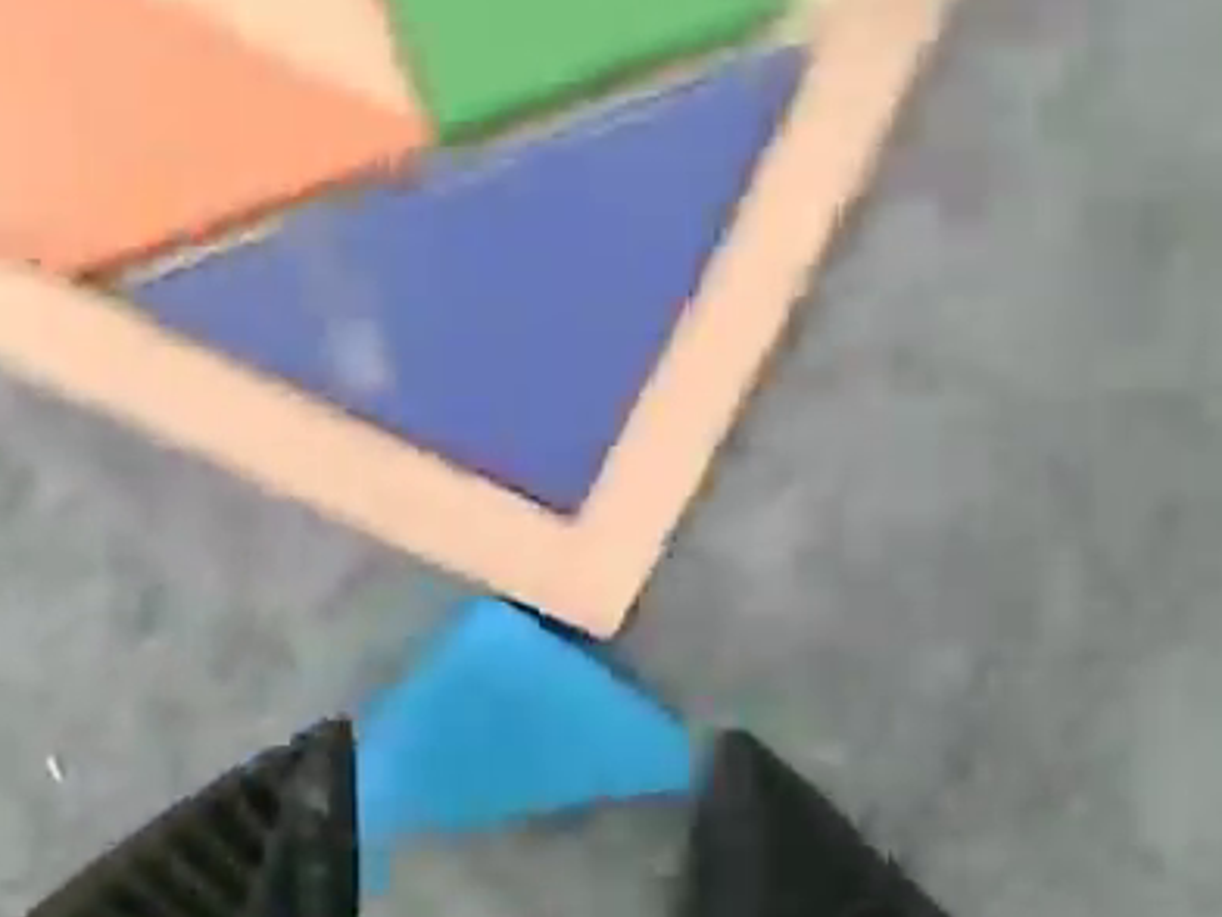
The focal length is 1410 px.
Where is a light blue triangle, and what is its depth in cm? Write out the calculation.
Position in the image: (519, 709)
Edge pixels: (459, 607), (526, 815)
Apparent span = √((526 - 459)² + (815 - 607)²) = 219 px
True span ≈ 2.3 cm
Distance = focal length · true span / apparent span = 1410 · 2.3 / 219 = 14.8 cm
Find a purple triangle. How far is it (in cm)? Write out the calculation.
Position in the image: (472, 300)
Edge pixels: (454, 153), (584, 501)
Apparent span = √((584 - 454)² + (501 - 153)²) = 371 px
True span ≈ 3.6 cm
Distance = focal length · true span / apparent span = 1410 · 3.6 / 371 = 13.7 cm
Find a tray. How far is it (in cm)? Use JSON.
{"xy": [7, 313], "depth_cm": 13.2}
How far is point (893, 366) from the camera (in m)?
0.152
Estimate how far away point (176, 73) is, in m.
0.128
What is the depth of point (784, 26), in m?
0.138
